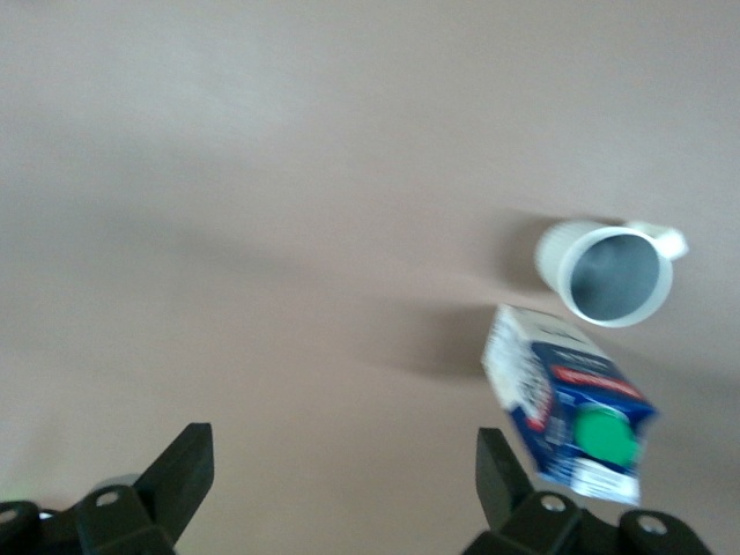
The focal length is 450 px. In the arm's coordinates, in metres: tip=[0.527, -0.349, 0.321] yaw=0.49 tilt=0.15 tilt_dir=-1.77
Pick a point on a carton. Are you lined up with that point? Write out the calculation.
Carton: at (579, 415)
Where the gripper would land: (392, 279)
Error right in the picture: about 0.134 m
Error up in the picture: about -0.055 m
Picture right, in the arm's axes = (cos(yaw), sin(yaw)) = (cos(0.49), sin(0.49)) = (0.882, 0.471)
Picture up, in the arm's axes = (-sin(yaw), cos(yaw)) = (-0.471, 0.882)
Move = error right * picture right + error up * picture up = 0.134 * (0.882, 0.471) + (-0.055) * (-0.471, 0.882) = (0.144, 0.015) m
Target = tip + move = (0.527, -0.349) + (0.144, 0.015) = (0.671, -0.334) m
Distance to move = sqrt(0.144^2 + 0.015^2) = 0.145 m
Lined up (within 0.02 m)? 0.145 >= 0.02, so no
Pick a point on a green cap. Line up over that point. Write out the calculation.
Green cap: at (602, 430)
Where the gripper would land: (392, 279)
Error right in the picture: about 0.147 m
Error up in the picture: about -0.062 m
Picture right, in the arm's axes = (cos(yaw), sin(yaw)) = (cos(0.49), sin(0.49)) = (0.882, 0.471)
Picture up, in the arm's axes = (-sin(yaw), cos(yaw)) = (-0.471, 0.882)
Move = error right * picture right + error up * picture up = 0.147 * (0.882, 0.471) + (-0.062) * (-0.471, 0.882) = (0.159, 0.015) m
Target = tip + move = (0.527, -0.349) + (0.159, 0.015) = (0.686, -0.334) m
Distance to move = sqrt(0.159^2 + 0.015^2) = 0.160 m
Already lined up (within 0.02 m)? 0.160 >= 0.02, so no
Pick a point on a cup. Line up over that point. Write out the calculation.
Cup: at (609, 272)
Where the gripper would land: (392, 279)
Error right in the picture: about 0.222 m
Error up in the picture: about 0.008 m
Picture right, in the arm's axes = (cos(yaw), sin(yaw)) = (cos(0.49), sin(0.49)) = (0.882, 0.471)
Picture up, in the arm's axes = (-sin(yaw), cos(yaw)) = (-0.471, 0.882)
Move = error right * picture right + error up * picture up = 0.222 * (0.882, 0.471) + 0.008 * (-0.471, 0.882) = (0.192, 0.112) m
Target = tip + move = (0.527, -0.349) + (0.192, 0.112) = (0.719, -0.237) m
Distance to move = sqrt(0.192^2 + 0.112^2) = 0.222 m
Already lined up (within 0.02 m)? 0.222 >= 0.02, so no
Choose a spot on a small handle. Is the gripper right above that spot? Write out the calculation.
Small handle: at (668, 239)
Where the gripper would land: (392, 279)
Error right in the picture: about 0.238 m
Error up in the picture: about 0.049 m
Picture right, in the arm's axes = (cos(yaw), sin(yaw)) = (cos(0.49), sin(0.49)) = (0.882, 0.471)
Picture up, in the arm's axes = (-sin(yaw), cos(yaw)) = (-0.471, 0.882)
Move = error right * picture right + error up * picture up = 0.238 * (0.882, 0.471) + 0.049 * (-0.471, 0.882) = (0.187, 0.155) m
Target = tip + move = (0.527, -0.349) + (0.187, 0.155) = (0.714, -0.194) m
Distance to move = sqrt(0.187^2 + 0.155^2) = 0.243 m
Lined up (within 0.02 m)? 0.243 >= 0.02, so no
